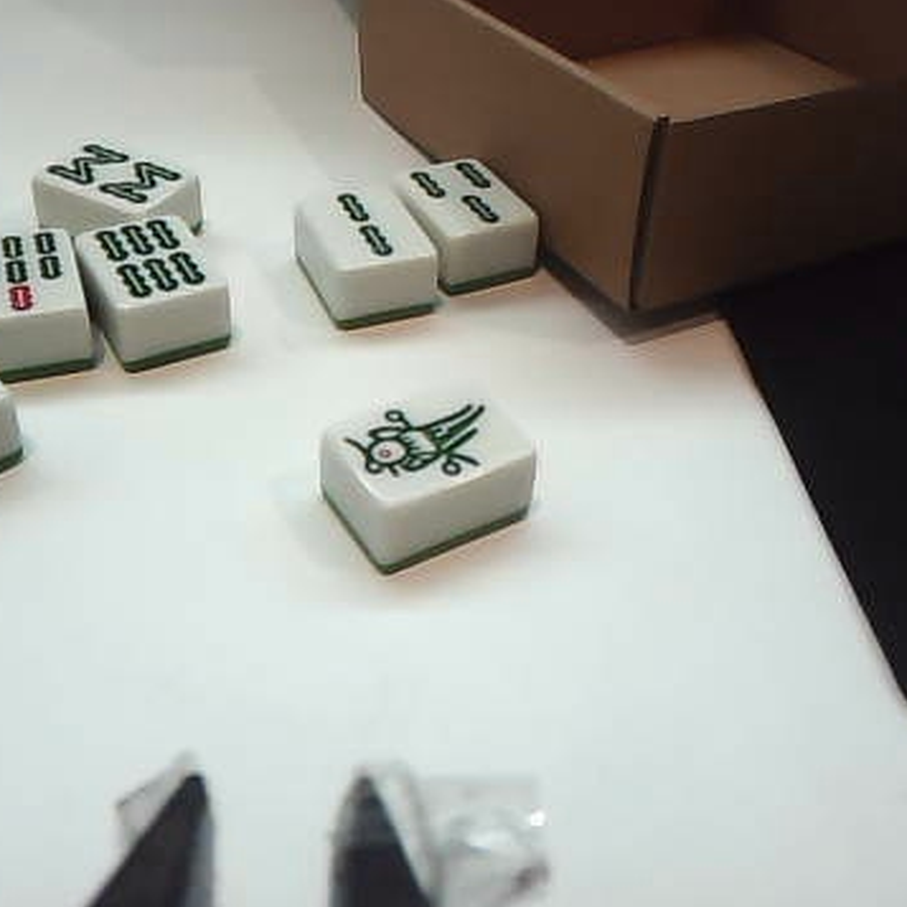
the white-faced tile width, estimated (centimetres) ... 5.0
distance the box at (750, 107) to the white-faced tile at (425, 481) (centimetres) ... 13.7
